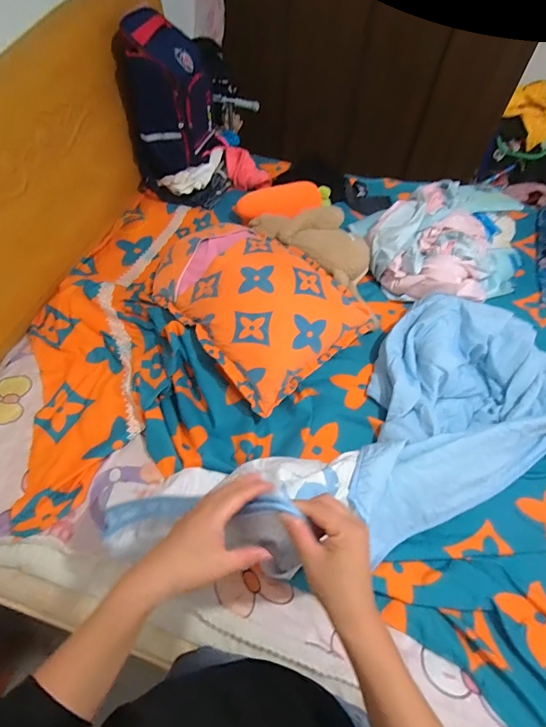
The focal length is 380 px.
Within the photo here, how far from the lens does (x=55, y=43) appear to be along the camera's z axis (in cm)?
105.0

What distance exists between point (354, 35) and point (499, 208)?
56.40 inches

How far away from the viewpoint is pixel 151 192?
5.193ft

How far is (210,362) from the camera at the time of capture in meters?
1.03

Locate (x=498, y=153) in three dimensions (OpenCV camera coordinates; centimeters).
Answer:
(137.7, -128.6, 231.3)

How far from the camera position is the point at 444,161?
2236 mm

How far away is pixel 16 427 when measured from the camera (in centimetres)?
98.2

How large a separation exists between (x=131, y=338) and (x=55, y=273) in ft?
1.21

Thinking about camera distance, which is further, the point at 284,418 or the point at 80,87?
the point at 80,87

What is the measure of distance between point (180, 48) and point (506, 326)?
142.9 cm

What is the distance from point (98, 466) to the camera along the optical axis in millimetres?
926

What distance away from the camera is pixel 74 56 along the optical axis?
1.10m

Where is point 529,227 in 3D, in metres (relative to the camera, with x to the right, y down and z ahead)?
(1.059, -0.560, 1.563)

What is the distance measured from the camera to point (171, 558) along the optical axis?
0.35m

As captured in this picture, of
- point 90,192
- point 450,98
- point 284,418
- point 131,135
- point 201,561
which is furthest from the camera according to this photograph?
point 450,98

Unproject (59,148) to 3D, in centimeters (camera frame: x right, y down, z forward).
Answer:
(-65.7, -65.9, 114.6)

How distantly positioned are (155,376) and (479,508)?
2.894ft

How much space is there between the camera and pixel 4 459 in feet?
3.08

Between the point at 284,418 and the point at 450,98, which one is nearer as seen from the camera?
the point at 284,418

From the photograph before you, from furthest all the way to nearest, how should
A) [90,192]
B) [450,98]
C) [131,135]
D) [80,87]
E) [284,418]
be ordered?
[450,98]
[131,135]
[90,192]
[80,87]
[284,418]

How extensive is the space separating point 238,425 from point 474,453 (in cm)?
58.4

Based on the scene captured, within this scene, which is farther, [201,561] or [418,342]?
[418,342]

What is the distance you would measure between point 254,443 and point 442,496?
457 mm
